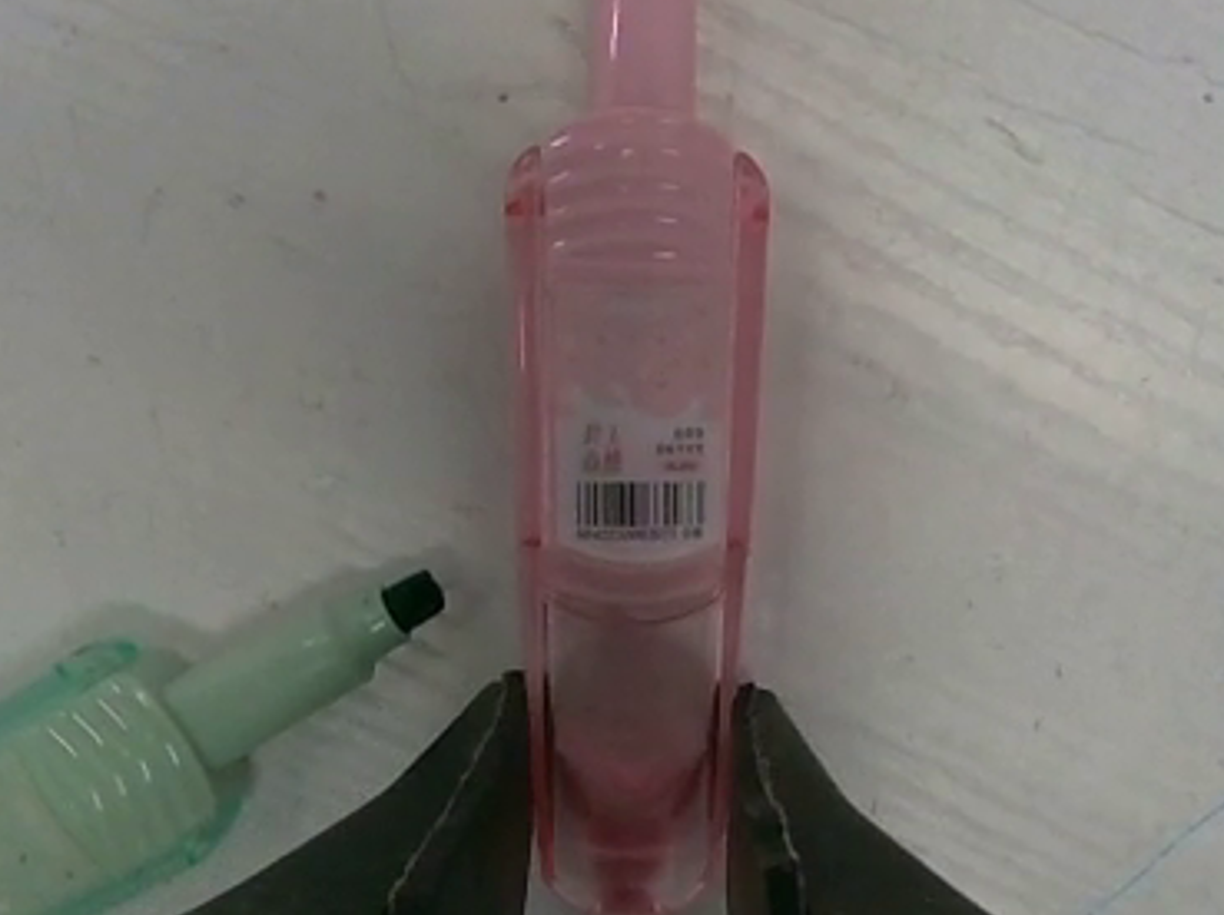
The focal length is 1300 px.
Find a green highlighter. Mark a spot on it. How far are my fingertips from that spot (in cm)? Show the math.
Where the fingertips would meet: pixel (632, 721), depth ~ 14.9 cm
Green highlighter: pixel (94, 787), depth ~ 13.9 cm
Forward = object depth - fingertip depth = 13.9 - 14.9 = -1.0 cm
Right of the fingertips ~ -5.8 cm
Down from the fingertips ~ 0.6 cm
Total distance = sqrt(forward**2 + right**2 + down**2) = sqrt((-1.0)**2 + (-5.8)**2 + 0.6**2) = 5.9 cm
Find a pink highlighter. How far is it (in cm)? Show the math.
Pixel: (638, 210)
Opposite edges: (519, 353), (757, 353)
Apparent size = 757 - 519 = 238 px
Actual size ~ 2.5 cm
Depth = focal length * actual size / apparent size = 1300 * 2.5 / 238 = 13.7 cm
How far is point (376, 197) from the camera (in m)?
0.138
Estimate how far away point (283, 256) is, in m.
0.139
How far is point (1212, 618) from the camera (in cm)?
14.9
